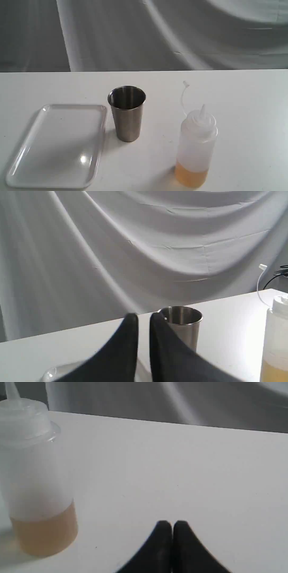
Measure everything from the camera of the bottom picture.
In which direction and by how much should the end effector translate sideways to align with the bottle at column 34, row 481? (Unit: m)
Left: 0.134m

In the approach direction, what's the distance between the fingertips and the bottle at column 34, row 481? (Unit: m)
0.151m

